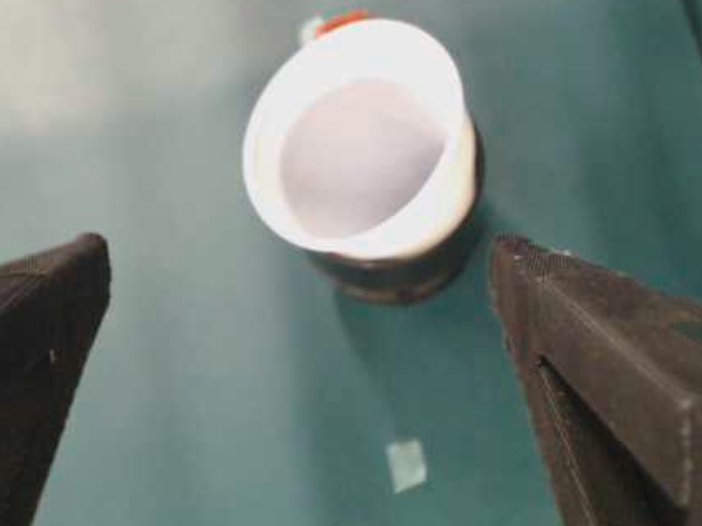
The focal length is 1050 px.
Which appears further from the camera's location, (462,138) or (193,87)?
(193,87)

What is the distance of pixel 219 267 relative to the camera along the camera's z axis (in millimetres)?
422

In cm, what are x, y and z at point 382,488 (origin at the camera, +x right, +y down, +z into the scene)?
(1.2, 8.3, 38.4)

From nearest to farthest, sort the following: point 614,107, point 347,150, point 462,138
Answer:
point 462,138 < point 347,150 < point 614,107

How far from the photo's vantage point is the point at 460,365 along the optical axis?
1.298 ft

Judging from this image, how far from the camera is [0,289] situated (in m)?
0.09

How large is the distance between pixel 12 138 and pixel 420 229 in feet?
0.69

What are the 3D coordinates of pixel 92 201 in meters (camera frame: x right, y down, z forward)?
(-0.109, -0.026, 0.439)

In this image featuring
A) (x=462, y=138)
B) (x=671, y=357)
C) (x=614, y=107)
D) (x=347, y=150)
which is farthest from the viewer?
(x=614, y=107)

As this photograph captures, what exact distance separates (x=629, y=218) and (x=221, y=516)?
194mm

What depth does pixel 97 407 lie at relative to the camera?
409mm

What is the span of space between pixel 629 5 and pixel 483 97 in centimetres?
7.4

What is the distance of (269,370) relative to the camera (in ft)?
1.33

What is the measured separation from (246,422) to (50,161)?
5.77 inches

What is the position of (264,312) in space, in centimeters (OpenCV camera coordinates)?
(-3.4, 2.0, 41.3)

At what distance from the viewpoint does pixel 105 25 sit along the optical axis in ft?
1.53

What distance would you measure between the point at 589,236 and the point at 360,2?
5.68 inches

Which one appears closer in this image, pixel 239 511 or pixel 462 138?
pixel 462 138

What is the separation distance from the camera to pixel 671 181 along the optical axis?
409 millimetres

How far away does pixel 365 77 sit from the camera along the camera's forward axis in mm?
364

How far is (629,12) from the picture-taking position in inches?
17.15

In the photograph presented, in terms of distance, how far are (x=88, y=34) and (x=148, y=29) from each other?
2.8cm
